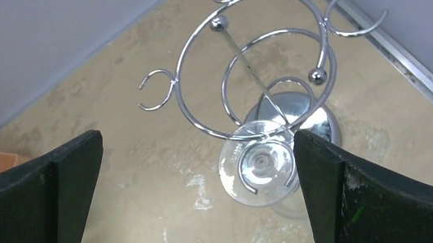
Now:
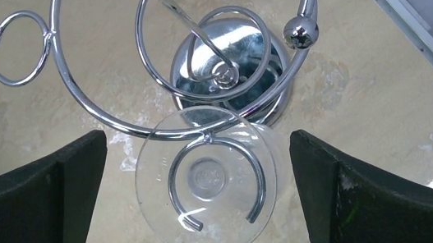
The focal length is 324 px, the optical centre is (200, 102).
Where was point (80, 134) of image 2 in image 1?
[165, 176]
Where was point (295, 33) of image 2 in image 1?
[313, 76]
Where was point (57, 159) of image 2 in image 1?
on the gripper
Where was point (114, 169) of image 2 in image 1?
[187, 207]
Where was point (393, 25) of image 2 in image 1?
[428, 100]
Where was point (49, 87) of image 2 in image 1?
[146, 139]
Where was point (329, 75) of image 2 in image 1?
[372, 139]
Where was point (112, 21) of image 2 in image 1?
[199, 92]
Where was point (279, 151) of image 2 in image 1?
hidden
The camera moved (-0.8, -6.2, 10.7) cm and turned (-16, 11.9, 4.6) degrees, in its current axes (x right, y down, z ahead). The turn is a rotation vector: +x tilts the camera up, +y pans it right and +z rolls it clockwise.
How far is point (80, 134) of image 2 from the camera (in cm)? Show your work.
Same point in image 1: (165, 176)
Lens distortion: small
Corrected for the turn = (165, 176) rotated by (16, -11.9, -4.6) degrees = (98, 91)
Disparity in y = 91 - 134 = -43 px
Pixels from centre = 91 - 102 = -11 px
Depth = (focal length * move down - pixels from centre * move ahead) / disparity = (324 * (-6.2) - (-11) * 10.7) / (-43) = (-2008.8 - (-117.7)) / (-43) = -1891.1 / (-43) = 44.0 cm
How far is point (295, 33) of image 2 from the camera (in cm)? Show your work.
Same point in image 1: (313, 76)
Lens distortion: small
Corrected for the turn = (313, 76) rotated by (16, -11.9, -4.6) degrees = (240, -23)
Disparity in y = -23 - 33 = -56 px
Pixels from centre = -23 - 102 = -125 px
Depth = (focal length * move down - pixels from centre * move ahead) / disparity = (324 * (-6.2) - (-125) * 10.7) / (-56) = (-2008.8 - (-1337.5)) / (-56) = -671.3 / (-56) = 12.0 cm
